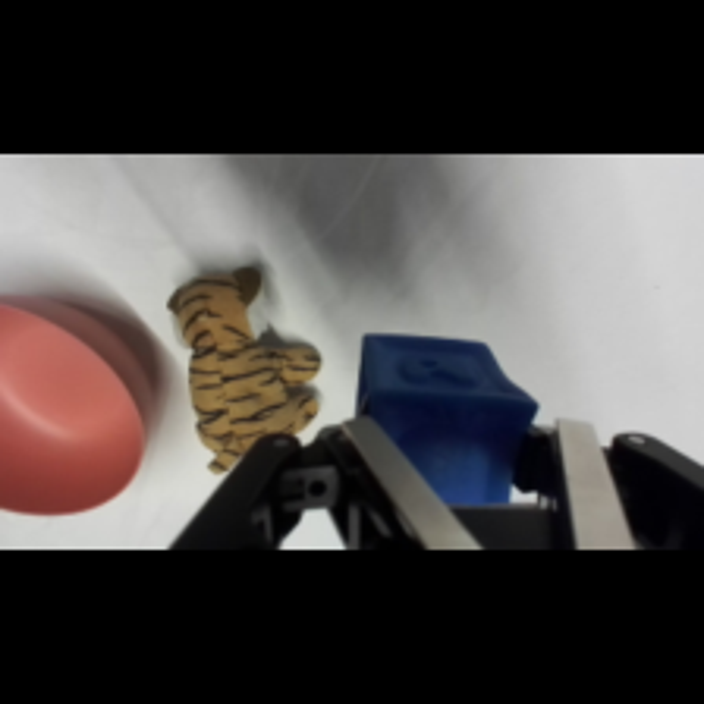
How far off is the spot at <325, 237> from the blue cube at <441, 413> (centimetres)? 18.6
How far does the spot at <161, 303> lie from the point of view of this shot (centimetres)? 28.6
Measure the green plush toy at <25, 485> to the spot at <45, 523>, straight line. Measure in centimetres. Not in frame.
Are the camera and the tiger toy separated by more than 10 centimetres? Yep.
